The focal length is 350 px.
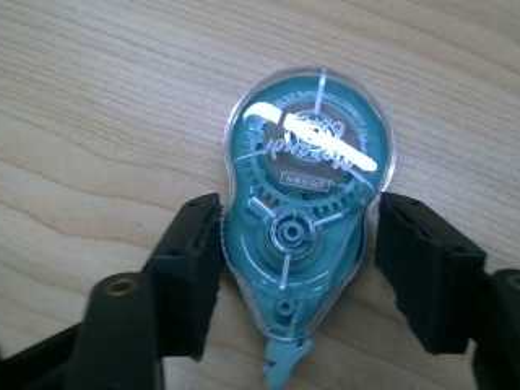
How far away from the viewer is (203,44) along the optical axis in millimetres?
129

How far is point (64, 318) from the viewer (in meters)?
0.105

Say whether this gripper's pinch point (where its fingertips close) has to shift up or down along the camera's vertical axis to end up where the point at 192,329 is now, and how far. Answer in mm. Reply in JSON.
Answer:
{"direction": "down", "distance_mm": 17}

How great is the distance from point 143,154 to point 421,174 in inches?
3.63

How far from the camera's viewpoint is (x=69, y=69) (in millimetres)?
127

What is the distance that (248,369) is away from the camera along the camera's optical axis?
0.328 feet

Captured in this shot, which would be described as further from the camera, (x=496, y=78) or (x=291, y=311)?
(x=496, y=78)

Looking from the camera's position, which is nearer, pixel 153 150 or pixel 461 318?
pixel 461 318

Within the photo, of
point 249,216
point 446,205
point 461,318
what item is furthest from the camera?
point 446,205

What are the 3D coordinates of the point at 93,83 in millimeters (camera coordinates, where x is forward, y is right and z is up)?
(126, -59, 39)

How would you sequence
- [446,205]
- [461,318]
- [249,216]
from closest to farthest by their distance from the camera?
[461,318] → [249,216] → [446,205]

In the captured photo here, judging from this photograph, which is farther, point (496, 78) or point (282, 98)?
point (496, 78)

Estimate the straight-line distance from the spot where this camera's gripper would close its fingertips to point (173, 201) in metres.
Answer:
0.040

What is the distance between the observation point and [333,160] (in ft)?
0.302

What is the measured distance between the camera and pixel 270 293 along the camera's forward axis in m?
0.083

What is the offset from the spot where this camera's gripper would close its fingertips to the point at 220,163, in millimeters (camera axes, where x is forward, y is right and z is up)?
(5, -25, 19)

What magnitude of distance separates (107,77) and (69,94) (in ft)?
0.048

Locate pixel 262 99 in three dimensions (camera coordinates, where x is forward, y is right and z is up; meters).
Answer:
(0.098, 0.001, 0.026)

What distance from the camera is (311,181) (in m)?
0.090

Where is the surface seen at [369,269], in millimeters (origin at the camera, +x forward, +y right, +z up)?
(104, 33, -22)

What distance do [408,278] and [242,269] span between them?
0.125ft

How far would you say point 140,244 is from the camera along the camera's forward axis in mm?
110

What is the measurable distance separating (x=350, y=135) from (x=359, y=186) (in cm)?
1.4

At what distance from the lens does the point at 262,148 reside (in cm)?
9.3

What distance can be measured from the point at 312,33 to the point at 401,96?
1.58 inches

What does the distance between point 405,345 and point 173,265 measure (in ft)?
0.245

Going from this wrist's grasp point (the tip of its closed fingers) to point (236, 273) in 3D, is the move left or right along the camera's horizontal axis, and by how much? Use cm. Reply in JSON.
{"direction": "left", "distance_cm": 1.7}
